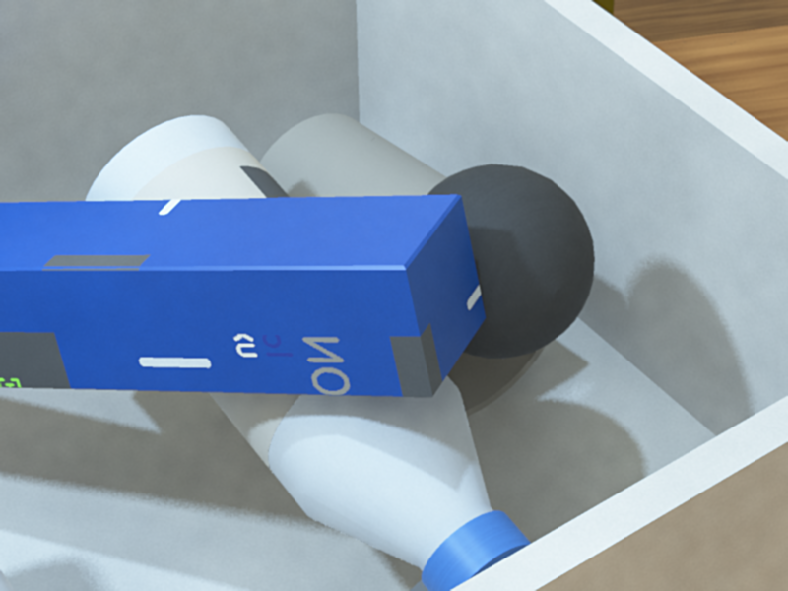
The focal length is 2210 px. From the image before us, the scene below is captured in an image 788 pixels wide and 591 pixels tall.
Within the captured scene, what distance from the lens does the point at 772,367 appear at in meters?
0.67

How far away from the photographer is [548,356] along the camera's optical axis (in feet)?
2.43

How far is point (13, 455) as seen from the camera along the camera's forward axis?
71.0 centimetres

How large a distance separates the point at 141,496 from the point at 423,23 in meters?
0.19

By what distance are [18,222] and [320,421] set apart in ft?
0.36

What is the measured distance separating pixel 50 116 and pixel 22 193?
0.03 m

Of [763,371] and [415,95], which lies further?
[415,95]

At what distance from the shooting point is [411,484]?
1.983ft

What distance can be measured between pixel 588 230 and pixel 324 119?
0.13m

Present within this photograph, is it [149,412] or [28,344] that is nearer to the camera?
[28,344]

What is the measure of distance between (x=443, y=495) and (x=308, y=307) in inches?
2.61

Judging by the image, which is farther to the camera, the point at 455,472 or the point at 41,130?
the point at 41,130

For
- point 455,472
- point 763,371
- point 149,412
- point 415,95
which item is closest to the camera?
point 455,472

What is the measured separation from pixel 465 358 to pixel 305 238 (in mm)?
150

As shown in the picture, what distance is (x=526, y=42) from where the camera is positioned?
71.0cm

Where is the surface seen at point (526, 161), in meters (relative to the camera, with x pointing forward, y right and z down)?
(0.740, 0.044, -0.045)

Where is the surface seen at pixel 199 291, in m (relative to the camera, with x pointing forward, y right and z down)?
(0.595, -0.052, -0.001)

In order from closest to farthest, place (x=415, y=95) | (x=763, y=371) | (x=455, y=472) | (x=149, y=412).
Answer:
(x=455, y=472) < (x=763, y=371) < (x=149, y=412) < (x=415, y=95)

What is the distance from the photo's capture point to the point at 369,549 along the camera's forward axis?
0.68 metres

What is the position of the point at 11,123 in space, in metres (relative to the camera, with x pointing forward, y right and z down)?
(0.727, -0.126, -0.057)

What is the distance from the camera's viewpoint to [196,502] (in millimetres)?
694

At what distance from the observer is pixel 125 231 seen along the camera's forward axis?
2.042 ft

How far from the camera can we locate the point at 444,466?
608mm
